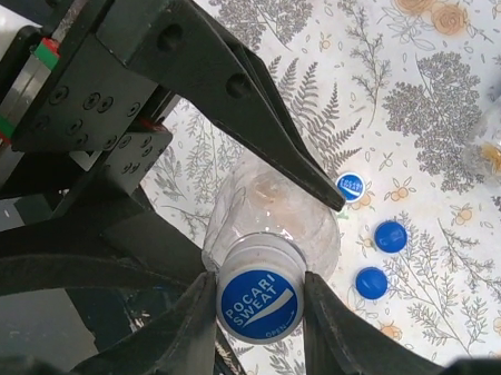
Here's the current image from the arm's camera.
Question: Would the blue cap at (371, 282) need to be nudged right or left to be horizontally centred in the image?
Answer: left

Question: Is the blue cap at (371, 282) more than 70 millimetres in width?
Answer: No

